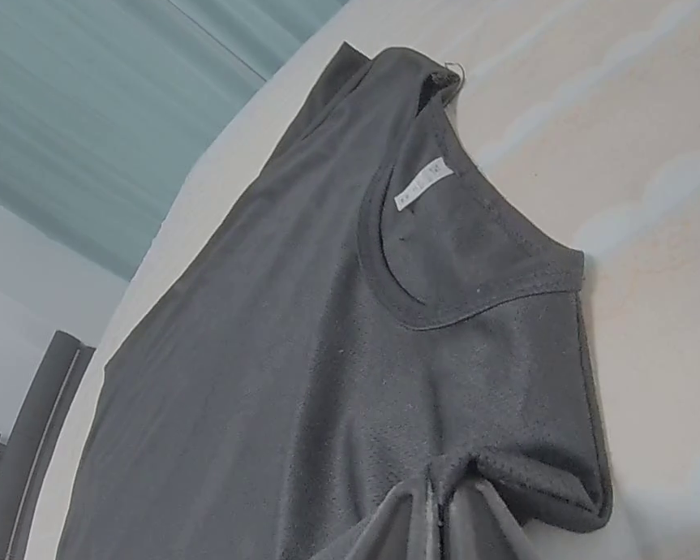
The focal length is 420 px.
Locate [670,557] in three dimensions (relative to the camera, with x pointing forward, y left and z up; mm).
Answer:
(62, -64, -60)

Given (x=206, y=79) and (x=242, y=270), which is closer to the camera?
(x=242, y=270)

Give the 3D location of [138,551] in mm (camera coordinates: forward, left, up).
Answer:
(232, 140, -169)

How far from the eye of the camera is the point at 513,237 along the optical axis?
0.453 feet

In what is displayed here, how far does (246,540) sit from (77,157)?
2.373 m

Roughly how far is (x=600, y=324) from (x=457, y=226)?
0.071 m

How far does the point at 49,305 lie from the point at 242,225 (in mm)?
2518

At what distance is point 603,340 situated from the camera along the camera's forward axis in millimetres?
99

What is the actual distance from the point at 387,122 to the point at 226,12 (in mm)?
1548

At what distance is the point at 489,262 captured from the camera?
135mm

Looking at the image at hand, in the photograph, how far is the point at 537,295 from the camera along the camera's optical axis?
110 millimetres

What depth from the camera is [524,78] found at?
189 mm

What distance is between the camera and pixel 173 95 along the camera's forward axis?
5.562 feet

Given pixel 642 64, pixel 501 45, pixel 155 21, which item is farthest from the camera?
pixel 155 21

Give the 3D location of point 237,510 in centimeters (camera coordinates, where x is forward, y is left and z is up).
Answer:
(17.5, 5.3, -10.1)

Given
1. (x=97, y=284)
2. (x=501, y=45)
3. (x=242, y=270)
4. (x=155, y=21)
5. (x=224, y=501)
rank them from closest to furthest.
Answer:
(x=224, y=501) → (x=501, y=45) → (x=242, y=270) → (x=155, y=21) → (x=97, y=284)

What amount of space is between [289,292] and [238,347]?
51 mm

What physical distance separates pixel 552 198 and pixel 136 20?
1.900m

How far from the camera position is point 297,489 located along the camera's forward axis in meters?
0.141

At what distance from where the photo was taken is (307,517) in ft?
0.441

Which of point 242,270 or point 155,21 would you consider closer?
point 242,270

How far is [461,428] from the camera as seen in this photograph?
0.109m

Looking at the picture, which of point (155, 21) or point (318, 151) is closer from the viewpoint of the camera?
point (318, 151)
